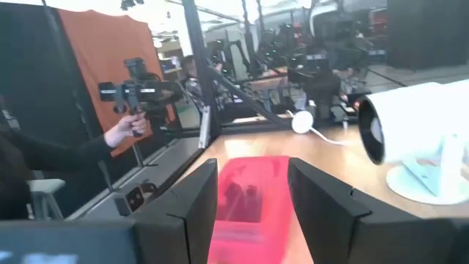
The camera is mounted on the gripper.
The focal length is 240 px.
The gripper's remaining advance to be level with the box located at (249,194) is 10.5 in.
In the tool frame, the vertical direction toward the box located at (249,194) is down.
